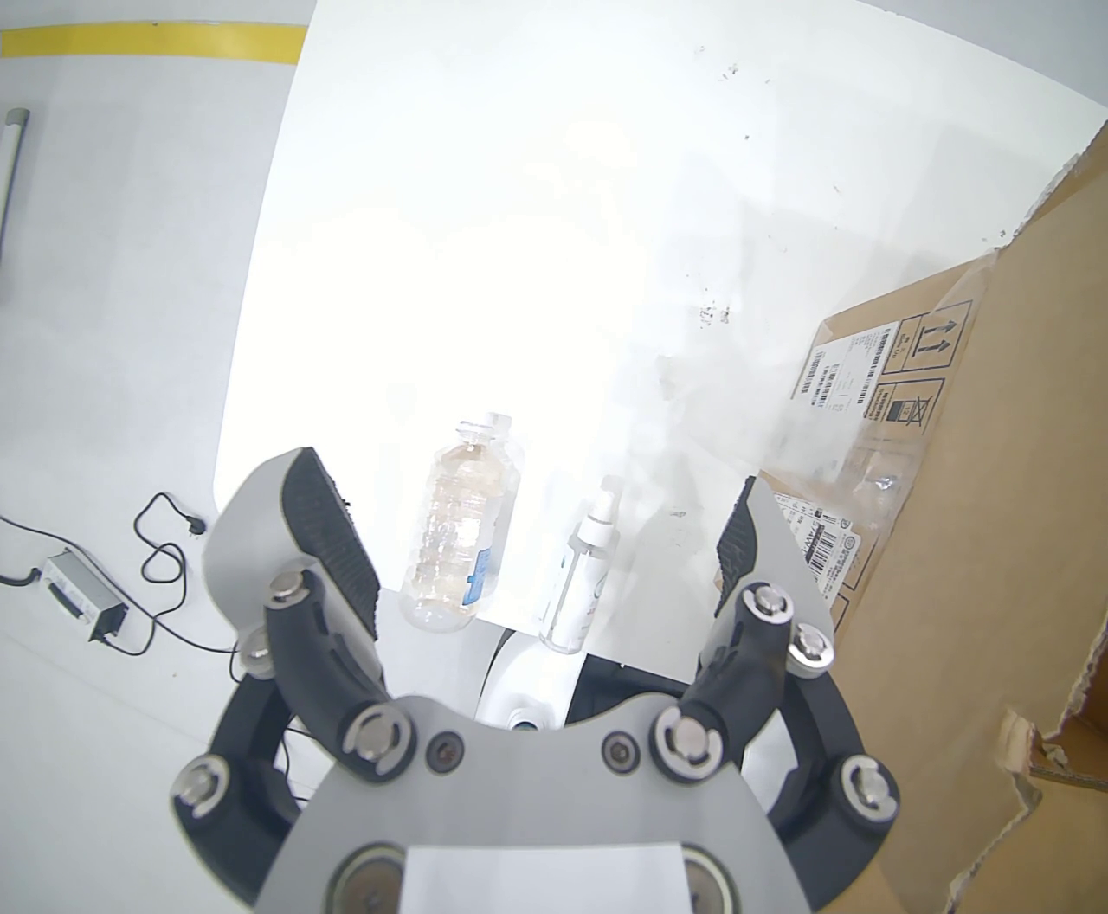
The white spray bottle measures 38 mm across.
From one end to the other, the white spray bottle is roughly 154 mm.
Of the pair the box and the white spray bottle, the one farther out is the white spray bottle.
